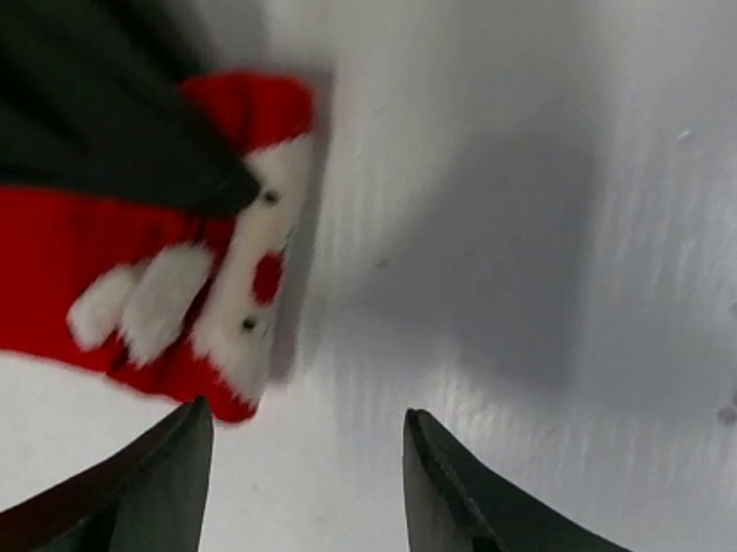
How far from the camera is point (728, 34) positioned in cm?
13.8

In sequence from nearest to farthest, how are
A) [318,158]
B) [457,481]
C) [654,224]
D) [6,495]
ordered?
[457,481], [654,224], [318,158], [6,495]

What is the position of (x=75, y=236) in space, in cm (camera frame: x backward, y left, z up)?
(-17.7, 7.5, 1.0)

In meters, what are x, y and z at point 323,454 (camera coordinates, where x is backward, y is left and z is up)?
(-0.189, 0.012, -0.049)

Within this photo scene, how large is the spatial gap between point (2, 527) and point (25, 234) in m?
0.123

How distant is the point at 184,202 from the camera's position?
0.514 feet

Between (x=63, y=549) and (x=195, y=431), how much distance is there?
2.27 inches

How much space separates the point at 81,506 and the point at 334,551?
0.125 metres

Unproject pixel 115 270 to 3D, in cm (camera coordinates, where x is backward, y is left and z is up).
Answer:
(-16.5, 6.1, 0.1)

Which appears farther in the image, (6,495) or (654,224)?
(6,495)

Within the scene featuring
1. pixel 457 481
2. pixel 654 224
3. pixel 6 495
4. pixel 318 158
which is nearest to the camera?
pixel 457 481

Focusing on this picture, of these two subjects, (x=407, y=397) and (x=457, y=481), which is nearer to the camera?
(x=457, y=481)

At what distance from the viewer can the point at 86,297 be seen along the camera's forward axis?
0.530 feet

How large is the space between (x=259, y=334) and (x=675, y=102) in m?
0.100

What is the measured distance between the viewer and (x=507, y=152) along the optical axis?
15.6 centimetres

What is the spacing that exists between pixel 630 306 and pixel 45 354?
0.522 ft

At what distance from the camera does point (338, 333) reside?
0.180m

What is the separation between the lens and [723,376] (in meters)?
0.152

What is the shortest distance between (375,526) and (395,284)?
6.9 cm

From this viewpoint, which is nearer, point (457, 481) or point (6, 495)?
point (457, 481)

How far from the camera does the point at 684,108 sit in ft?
0.470

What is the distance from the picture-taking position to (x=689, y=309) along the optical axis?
0.496 ft

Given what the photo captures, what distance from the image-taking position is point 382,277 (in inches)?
6.77
